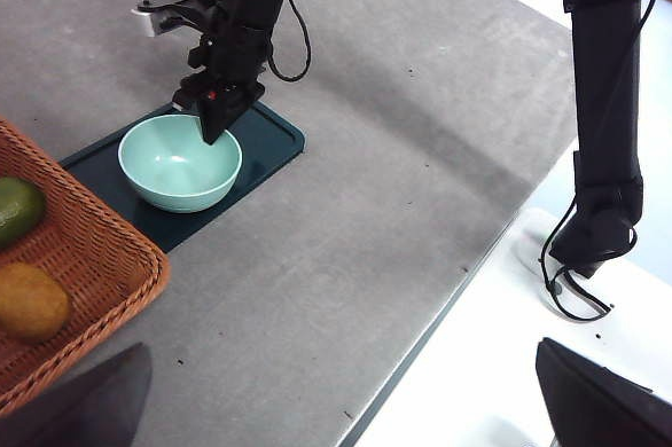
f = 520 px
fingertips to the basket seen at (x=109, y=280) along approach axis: 0.343 m
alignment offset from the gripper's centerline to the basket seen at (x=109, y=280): 0.225 m left and 0.147 m down
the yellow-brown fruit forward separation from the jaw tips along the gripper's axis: 0.271 m
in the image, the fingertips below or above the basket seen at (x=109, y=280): below
